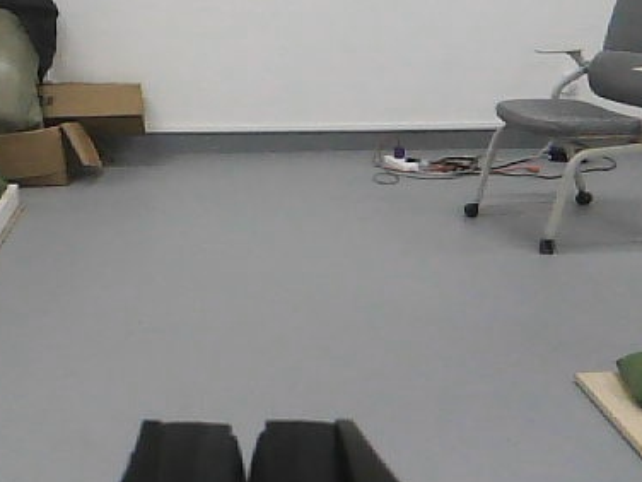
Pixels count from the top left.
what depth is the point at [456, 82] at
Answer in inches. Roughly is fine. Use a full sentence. The point at [456, 82] lies at roughly 165 inches from the camera.
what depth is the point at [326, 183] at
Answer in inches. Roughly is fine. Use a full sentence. The point at [326, 183] lies at roughly 144 inches from the camera.
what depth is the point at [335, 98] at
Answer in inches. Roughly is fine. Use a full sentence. The point at [335, 98] lies at roughly 162 inches from the camera.
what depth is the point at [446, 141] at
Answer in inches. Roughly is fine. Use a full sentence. The point at [446, 141] lies at roughly 169 inches from the camera.
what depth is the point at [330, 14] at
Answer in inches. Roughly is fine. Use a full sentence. The point at [330, 14] lies at roughly 156 inches from the camera.
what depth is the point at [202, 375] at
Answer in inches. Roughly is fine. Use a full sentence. The point at [202, 375] lies at roughly 80 inches from the camera.
